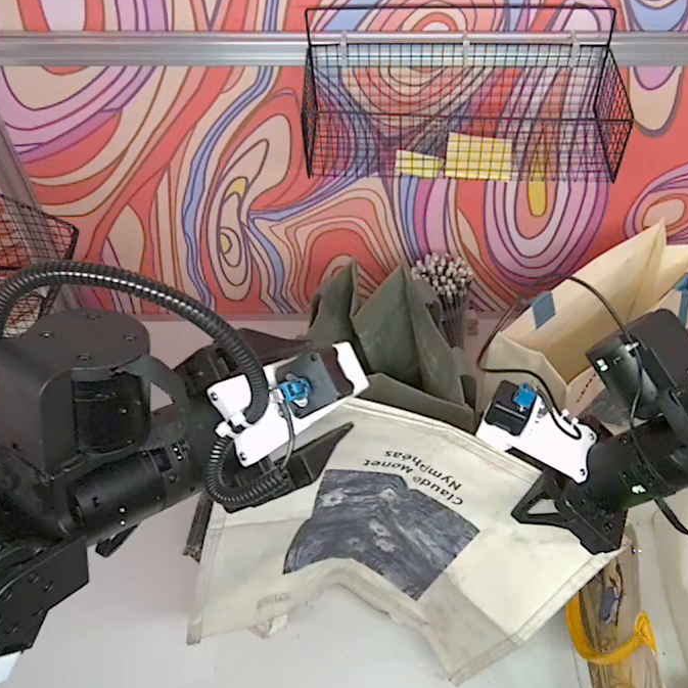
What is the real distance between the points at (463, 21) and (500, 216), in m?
0.296
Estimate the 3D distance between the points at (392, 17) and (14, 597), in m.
0.809
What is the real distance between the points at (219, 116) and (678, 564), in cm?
80.7
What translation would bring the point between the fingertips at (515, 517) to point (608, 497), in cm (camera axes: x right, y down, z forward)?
5.7, -3.2, -9.7
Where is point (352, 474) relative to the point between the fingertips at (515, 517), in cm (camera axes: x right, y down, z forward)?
-14.7, -3.8, 0.1
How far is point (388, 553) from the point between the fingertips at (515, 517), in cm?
16.5
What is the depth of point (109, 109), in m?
0.990
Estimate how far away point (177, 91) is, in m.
0.976
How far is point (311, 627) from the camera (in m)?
0.909
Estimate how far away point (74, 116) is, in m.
0.993
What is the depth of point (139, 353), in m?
0.363
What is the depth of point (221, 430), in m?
0.414
